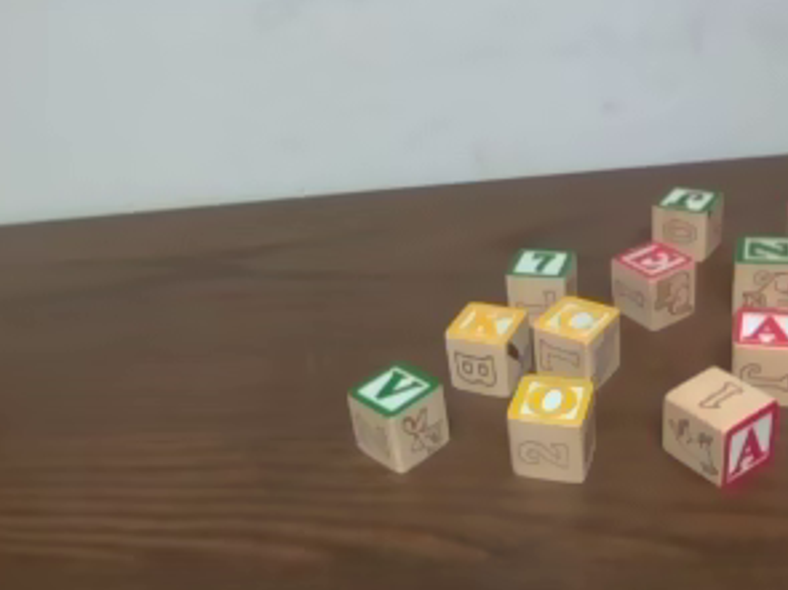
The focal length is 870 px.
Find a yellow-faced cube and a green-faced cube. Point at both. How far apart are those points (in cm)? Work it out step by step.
Yellow-faced cube: pixel (554, 439), depth: about 33.6 cm
Green-faced cube: pixel (399, 415), depth: about 35.2 cm
Difference across the image: about 6.0 cm
Depth difference = 35.2 - 33.6 = 1.6 cm
Total distance = sqrt(difference across the image^2 + depth difference^2) = sqrt(6.0^2 + 1.6^2) = 6.2 cm
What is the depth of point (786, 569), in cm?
29.4
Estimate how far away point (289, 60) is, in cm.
59.5
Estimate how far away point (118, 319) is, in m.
0.523
